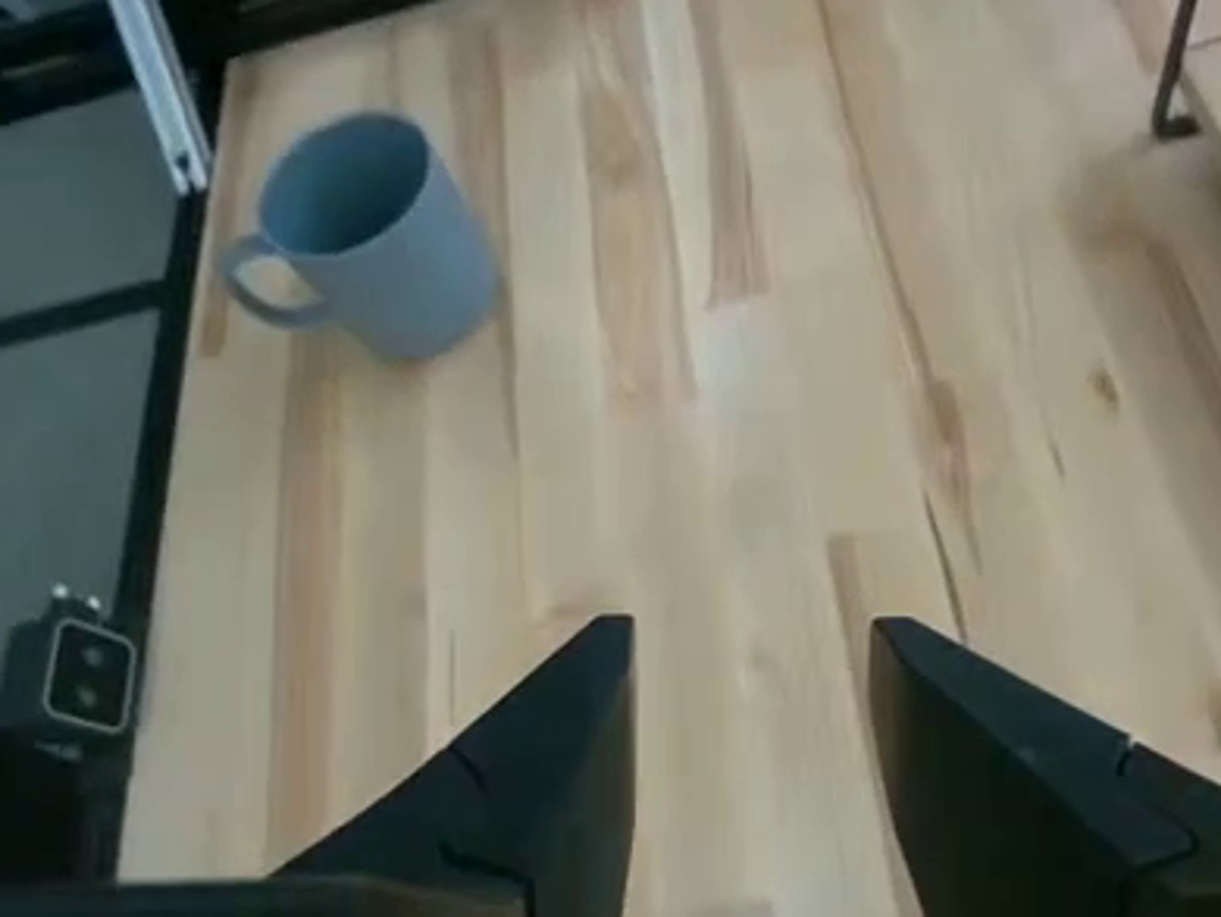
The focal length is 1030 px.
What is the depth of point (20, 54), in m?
0.677
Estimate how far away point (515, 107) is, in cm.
58.2
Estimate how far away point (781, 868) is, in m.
0.375
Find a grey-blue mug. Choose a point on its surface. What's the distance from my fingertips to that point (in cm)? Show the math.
Where the fingertips would meet: pixel (783, 661), depth ≈ 10.9 cm
Grey-blue mug: pixel (383, 189), depth ≈ 49.7 cm
Forward = object depth - fingertip depth = 49.7 - 10.9 = 38.8 cm
Right of the fingertips ≈ -15.7 cm
Down from the fingertips ≈ -16.4 cm
Distance = √(forward² + right² + down²) = √(38.8² + (-15.7)² + (-16.4)²) = 45.0 cm
